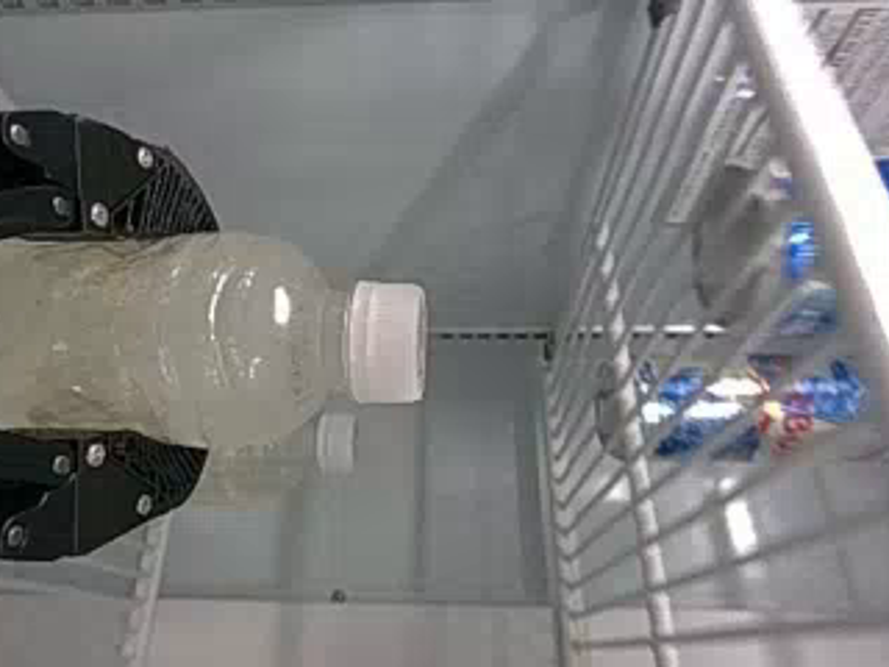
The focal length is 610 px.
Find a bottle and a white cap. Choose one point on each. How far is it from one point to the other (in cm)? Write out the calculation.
Bottle: pixel (184, 340), depth ~ 13.6 cm
White cap: pixel (387, 307), depth ~ 14.5 cm
Offset across the image ~ 4.6 cm
Depth offset = 14.5 - 13.6 = 0.9 cm
Total distance = sqrt(offset across the image**2 + depth offset**2) = sqrt(4.6**2 + 0.9**2) = 4.7 cm
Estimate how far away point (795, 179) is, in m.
0.125
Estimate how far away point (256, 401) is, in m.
0.142
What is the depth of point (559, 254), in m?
0.374
